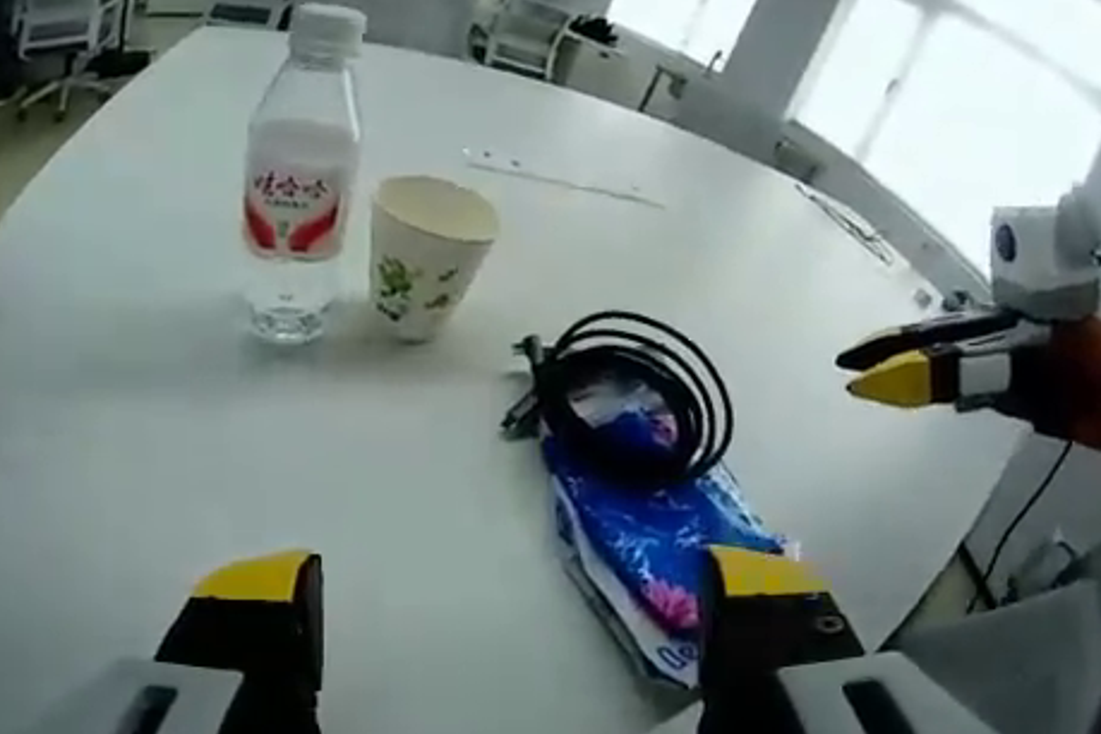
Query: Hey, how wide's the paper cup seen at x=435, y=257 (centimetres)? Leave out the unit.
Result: 5.9
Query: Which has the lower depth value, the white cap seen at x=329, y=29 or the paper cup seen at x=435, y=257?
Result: white cap
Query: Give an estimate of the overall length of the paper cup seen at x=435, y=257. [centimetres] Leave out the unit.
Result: 9.4
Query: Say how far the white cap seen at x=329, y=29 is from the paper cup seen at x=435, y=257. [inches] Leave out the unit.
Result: 4.9
